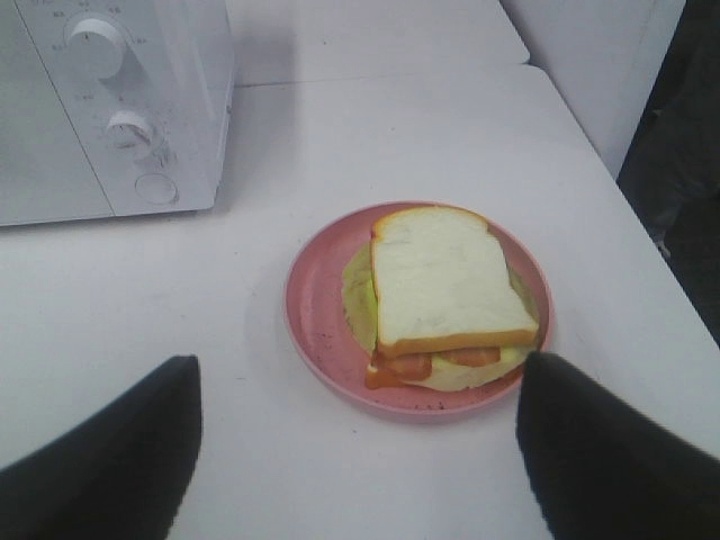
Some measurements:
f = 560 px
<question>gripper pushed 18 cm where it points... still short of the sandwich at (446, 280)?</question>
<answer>yes</answer>
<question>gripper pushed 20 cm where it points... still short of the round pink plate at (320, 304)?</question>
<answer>yes</answer>
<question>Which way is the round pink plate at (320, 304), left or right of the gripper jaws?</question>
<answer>left</answer>
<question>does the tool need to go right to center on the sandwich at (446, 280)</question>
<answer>yes</answer>
